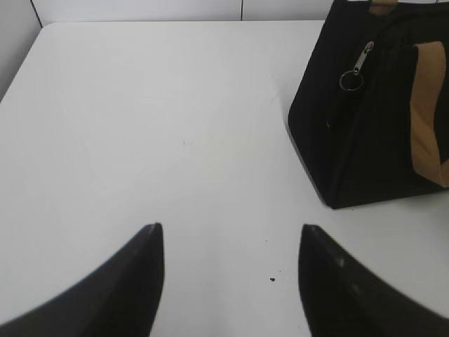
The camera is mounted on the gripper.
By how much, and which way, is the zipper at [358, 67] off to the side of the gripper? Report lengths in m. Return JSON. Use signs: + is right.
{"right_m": 0.126}

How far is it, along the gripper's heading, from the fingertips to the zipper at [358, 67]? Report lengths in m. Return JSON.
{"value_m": 0.250}

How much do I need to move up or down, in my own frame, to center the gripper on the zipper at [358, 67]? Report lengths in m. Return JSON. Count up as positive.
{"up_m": 0.036}

